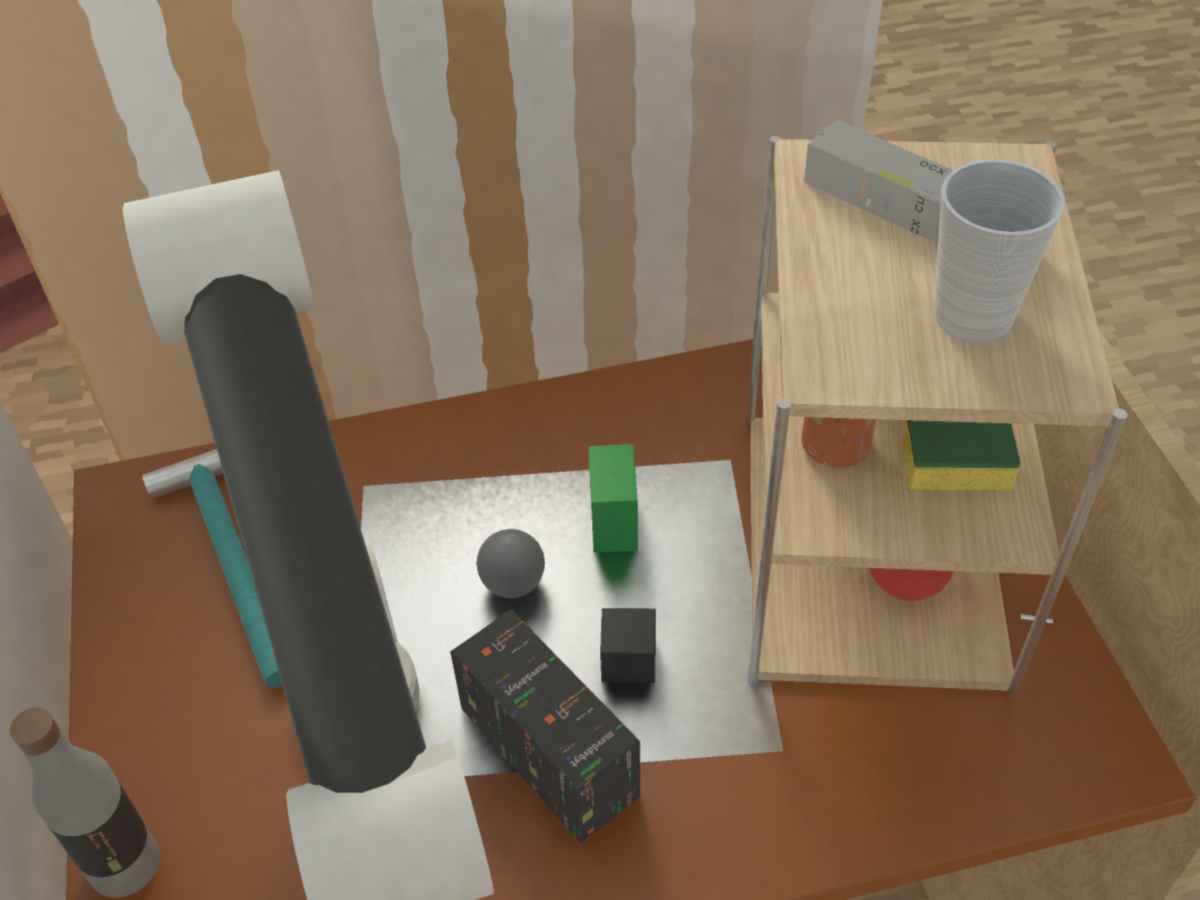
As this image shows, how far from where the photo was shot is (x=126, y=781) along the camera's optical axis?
1195 millimetres

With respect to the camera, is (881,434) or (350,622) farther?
(881,434)

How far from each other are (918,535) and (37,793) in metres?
0.719

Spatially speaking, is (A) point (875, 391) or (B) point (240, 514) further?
(A) point (875, 391)

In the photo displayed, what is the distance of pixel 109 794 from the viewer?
103.9 cm

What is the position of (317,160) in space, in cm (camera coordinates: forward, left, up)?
(147.5, 30.9, 31.7)

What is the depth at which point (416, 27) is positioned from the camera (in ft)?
4.550

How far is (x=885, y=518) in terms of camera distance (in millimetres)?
1124

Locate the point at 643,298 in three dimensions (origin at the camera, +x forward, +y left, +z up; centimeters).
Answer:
(174.5, -5.6, 19.6)

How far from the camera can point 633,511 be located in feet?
4.270

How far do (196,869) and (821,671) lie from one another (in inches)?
22.58

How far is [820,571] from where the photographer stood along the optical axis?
1310 millimetres

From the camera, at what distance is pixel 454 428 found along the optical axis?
146.6 cm

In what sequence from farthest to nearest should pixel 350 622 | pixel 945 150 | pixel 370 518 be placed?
pixel 370 518, pixel 945 150, pixel 350 622

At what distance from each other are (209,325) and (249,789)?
55.2 centimetres

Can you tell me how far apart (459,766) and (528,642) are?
435 mm

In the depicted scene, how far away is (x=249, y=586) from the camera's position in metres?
1.303
